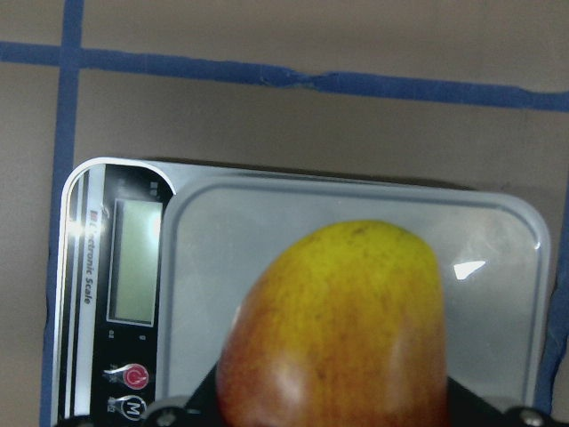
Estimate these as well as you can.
Is it the case that point x=429, y=381 lies farther from the camera than point x=537, y=146?

No

How far off is point x=317, y=97 from point x=79, y=214? Use a full sentence.

A straight line from point x=79, y=214 to point x=317, y=97 would be 5 in long.

More than 3 in between the camera and point x=201, y=75?

Yes

What's the distance to point x=121, y=130 from the camera position? Use a full sentence.

Relative to the camera, point x=121, y=130 sits at a depth of 8 in.

Let me know the depth of point x=79, y=214. Use a full sentence.

From where the picture was taken, point x=79, y=214 is about 7 in away.

